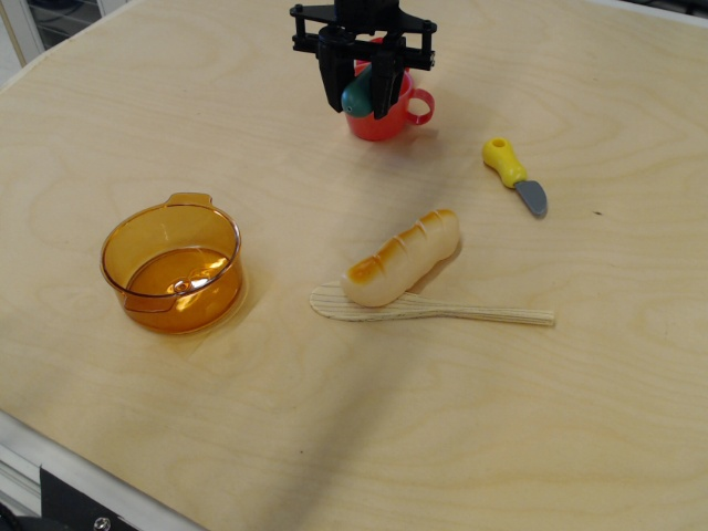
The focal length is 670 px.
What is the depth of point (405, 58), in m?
0.443
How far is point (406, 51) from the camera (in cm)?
44.4
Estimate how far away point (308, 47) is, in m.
0.468
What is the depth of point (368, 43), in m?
0.455
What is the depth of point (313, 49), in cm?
46.8
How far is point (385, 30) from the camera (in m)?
0.431
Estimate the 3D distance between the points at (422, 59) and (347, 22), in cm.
5.4
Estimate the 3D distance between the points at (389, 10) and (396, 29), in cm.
3.0
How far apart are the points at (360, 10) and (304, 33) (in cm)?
5.6
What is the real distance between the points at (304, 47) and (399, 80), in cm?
7.0
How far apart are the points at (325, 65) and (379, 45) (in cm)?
3.9
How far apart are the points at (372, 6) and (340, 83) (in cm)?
6.6
